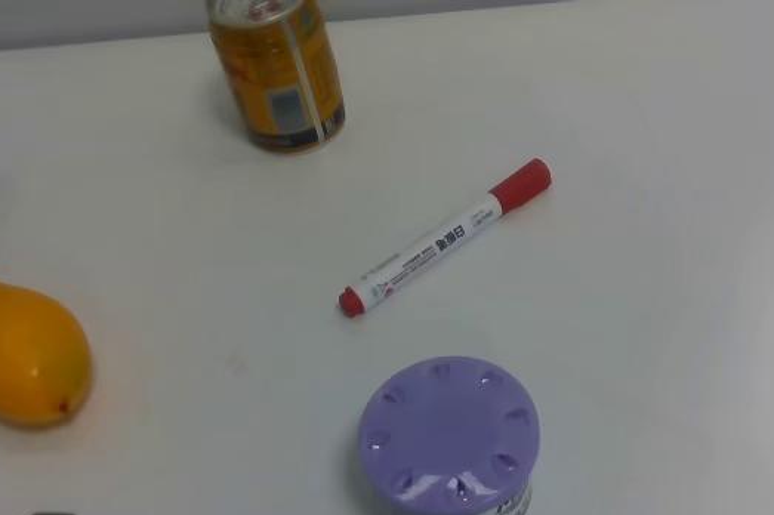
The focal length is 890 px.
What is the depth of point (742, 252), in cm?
46.5
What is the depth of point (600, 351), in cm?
43.7
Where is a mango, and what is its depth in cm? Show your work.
Location: (28, 358)
Endpoints: (28, 289), (28, 425)
Size in pixels = 425 - 289 = 136 px
Physical size ≈ 6.7 cm
Depth = focal length × physical size / size in pixels = 890 × 6.7 / 136 = 43.8 cm
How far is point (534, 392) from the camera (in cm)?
42.6
